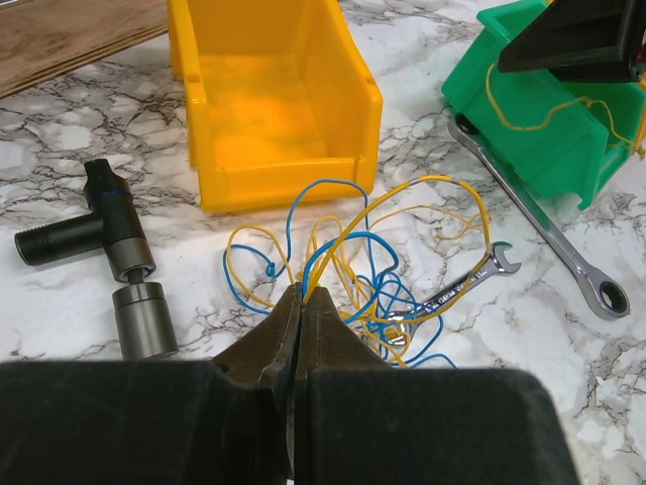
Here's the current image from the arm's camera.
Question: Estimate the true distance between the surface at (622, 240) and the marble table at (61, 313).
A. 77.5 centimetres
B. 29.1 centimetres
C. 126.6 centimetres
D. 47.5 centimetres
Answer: D.

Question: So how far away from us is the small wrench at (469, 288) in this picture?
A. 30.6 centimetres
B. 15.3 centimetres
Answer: A.

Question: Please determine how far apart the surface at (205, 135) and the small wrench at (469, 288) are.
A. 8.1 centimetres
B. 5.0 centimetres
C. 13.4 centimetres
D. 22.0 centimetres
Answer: D.

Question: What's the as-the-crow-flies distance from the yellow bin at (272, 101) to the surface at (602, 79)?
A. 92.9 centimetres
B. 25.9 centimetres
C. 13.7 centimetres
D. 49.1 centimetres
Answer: B.

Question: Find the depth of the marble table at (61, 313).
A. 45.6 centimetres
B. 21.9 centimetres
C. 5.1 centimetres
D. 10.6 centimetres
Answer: B.

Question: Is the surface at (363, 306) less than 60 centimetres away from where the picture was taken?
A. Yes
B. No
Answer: A.

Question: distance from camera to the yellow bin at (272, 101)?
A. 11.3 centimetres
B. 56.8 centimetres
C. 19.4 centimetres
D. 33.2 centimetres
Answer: D.

